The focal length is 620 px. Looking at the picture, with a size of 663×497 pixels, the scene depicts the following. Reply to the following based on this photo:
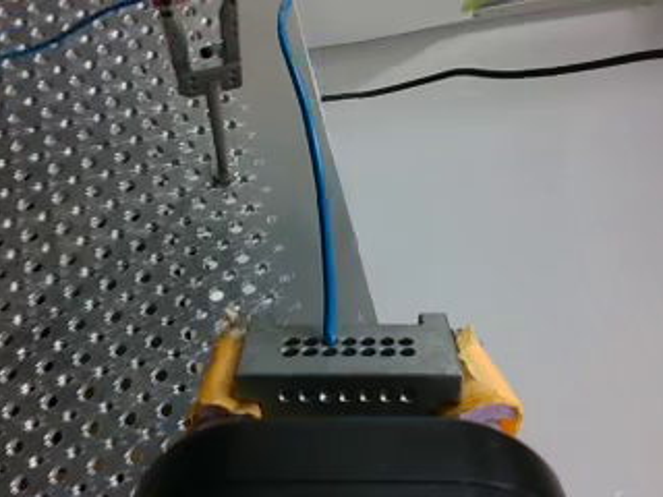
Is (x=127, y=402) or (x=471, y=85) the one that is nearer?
(x=127, y=402)

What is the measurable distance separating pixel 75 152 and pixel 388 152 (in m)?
0.859

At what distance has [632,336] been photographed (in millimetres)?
1113

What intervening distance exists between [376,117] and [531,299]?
1.500ft

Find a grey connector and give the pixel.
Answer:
[351,359]

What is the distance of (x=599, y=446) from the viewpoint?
1048 mm

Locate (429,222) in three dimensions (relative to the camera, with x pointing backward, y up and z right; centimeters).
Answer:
(-115.8, 4.8, 18.3)

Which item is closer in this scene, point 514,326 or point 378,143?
point 514,326

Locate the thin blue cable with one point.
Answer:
(320,177)

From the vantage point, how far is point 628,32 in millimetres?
1355

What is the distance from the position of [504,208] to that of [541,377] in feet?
1.048

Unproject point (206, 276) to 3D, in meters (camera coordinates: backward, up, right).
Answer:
(-0.379, -0.017, -0.076)

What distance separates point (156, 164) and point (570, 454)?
91.4 cm

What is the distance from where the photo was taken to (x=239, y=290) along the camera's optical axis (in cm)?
37.8

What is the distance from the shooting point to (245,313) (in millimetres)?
374

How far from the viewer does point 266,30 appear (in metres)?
0.439

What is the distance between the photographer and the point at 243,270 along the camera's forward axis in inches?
15.06

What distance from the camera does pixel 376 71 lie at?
49.74 inches
